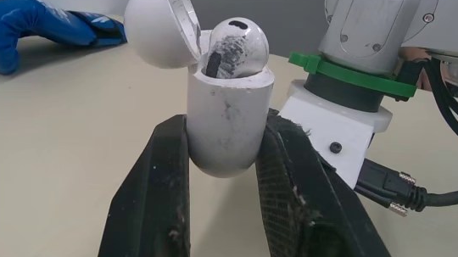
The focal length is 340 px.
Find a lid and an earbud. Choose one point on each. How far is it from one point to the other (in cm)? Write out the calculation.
Lid: at (161, 19), depth ≈ 7.2 cm
Earbud: at (238, 53), depth ≈ 7.4 cm
Gap in the image plane ≈ 1.8 cm
Depth gap = 7.4 - 7.2 = 0.2 cm
Straight-line distance = √(gap in the image plane² + depth gap²) = √(1.8² + 0.2²) = 1.8 cm
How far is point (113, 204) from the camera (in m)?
0.06
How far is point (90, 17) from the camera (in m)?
0.58
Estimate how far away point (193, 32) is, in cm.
7.7
